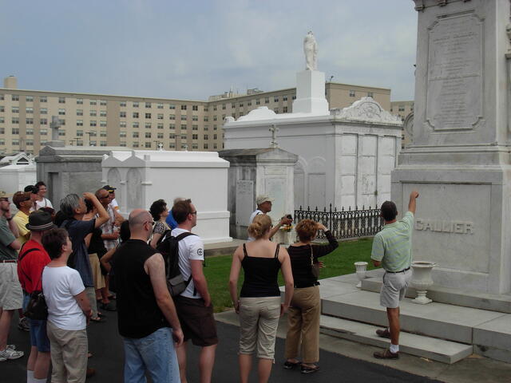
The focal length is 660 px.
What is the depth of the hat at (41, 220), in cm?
585.0
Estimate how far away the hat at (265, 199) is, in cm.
955.0
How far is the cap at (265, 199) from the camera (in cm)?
955.0
